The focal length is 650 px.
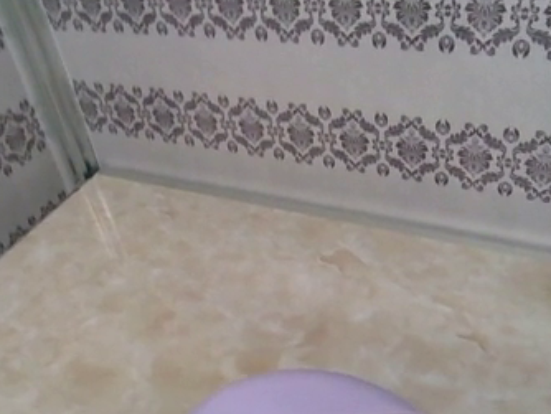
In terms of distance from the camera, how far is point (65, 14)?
75.9cm

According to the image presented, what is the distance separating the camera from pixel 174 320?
593 millimetres

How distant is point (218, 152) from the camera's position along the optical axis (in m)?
0.764

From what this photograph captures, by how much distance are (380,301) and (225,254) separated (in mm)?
171

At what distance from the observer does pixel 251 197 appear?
29.78 inches

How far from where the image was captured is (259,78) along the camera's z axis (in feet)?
2.230

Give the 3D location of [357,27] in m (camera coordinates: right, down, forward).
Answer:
(0.071, -0.157, 0.598)

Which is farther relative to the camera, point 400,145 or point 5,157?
point 5,157

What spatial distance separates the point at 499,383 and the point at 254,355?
7.75 inches

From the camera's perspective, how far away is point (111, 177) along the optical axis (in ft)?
2.700

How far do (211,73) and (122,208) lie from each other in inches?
7.42

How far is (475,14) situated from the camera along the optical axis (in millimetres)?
541

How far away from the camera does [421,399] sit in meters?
0.483

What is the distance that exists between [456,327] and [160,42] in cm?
42.6

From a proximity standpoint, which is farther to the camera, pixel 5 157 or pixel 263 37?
pixel 5 157

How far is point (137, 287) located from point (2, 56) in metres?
0.337

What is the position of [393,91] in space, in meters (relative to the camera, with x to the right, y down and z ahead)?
(0.107, -0.104, 0.614)

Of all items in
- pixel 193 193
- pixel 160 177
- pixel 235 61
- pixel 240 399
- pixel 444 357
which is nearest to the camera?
pixel 240 399

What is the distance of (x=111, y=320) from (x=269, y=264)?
0.162m

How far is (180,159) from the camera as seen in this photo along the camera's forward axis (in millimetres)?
801

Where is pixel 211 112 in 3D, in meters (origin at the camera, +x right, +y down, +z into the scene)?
(-0.071, -0.103, 0.737)

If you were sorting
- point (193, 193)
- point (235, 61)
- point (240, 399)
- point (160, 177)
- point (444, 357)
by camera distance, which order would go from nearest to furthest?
point (240, 399), point (444, 357), point (235, 61), point (193, 193), point (160, 177)

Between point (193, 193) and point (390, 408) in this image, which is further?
point (193, 193)
